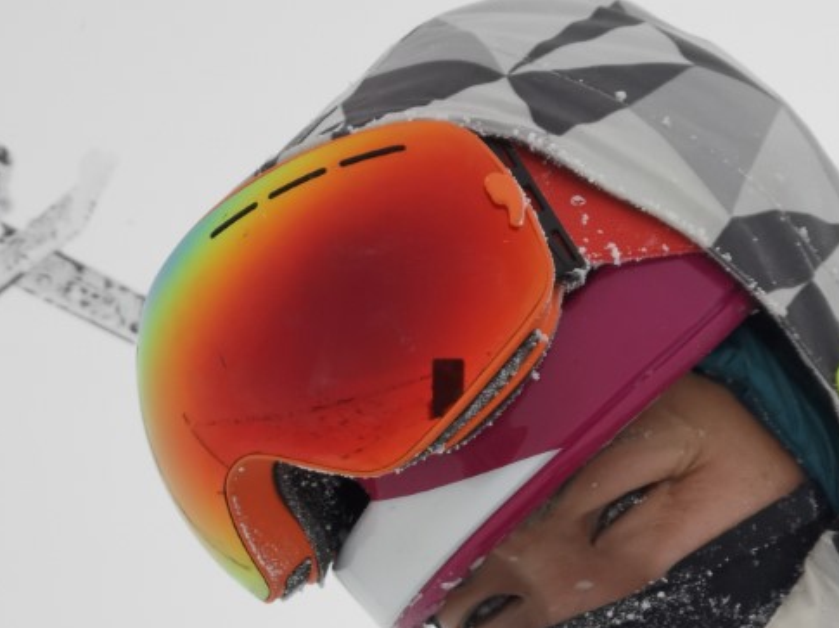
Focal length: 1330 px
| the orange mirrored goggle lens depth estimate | 46.0cm |
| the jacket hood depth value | 47.2cm |
